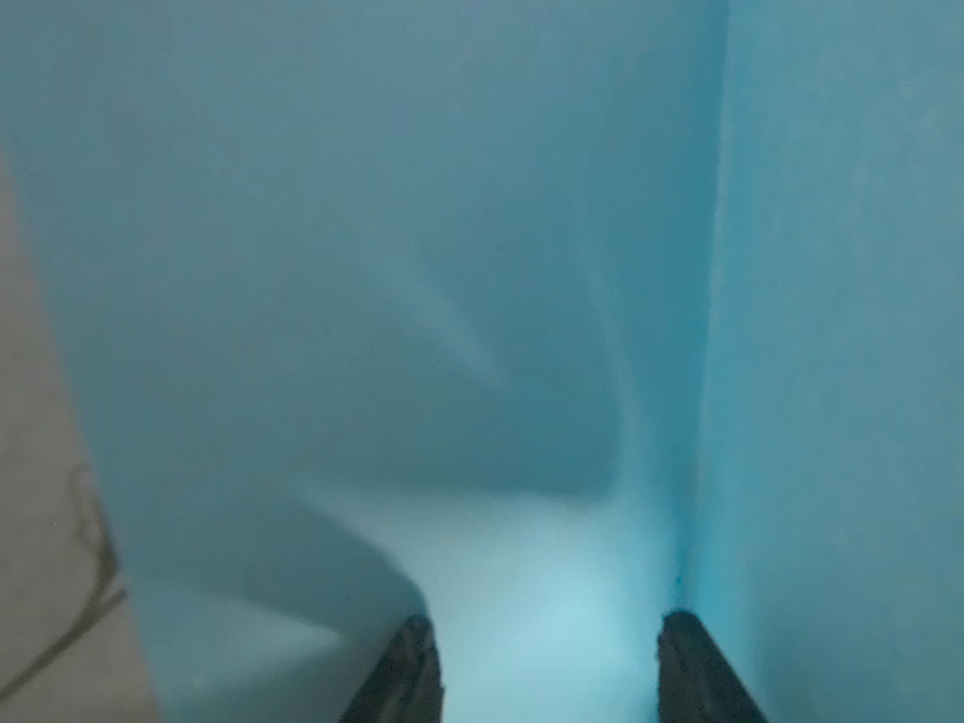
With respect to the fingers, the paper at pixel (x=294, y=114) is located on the left.
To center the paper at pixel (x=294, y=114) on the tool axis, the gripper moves 27 mm left and 75 mm up.
